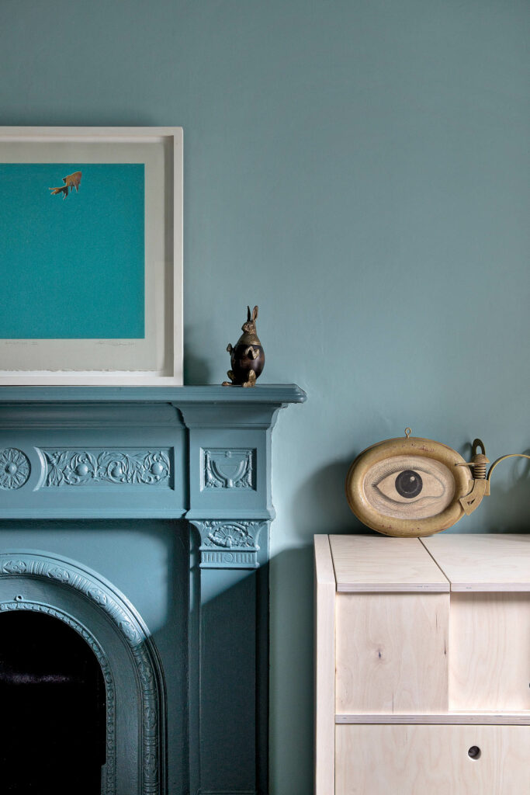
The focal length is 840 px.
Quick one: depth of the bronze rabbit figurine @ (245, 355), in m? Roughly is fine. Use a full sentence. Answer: The camera sees the bronze rabbit figurine @ (245, 355) at a depth of 1.8 meters.
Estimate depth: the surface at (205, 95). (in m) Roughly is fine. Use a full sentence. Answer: Looking through the camera, the surface at (205, 95) is about 1.9 meters away.
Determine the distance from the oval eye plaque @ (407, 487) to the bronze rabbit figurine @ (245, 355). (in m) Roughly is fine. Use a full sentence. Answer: A string stretched from the oval eye plaque @ (407, 487) to the bronze rabbit figurine @ (245, 355) would measure 0.5 meters.
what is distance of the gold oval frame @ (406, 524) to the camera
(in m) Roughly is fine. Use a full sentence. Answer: Looking through the camera, the gold oval frame @ (406, 524) is about 1.9 meters away.
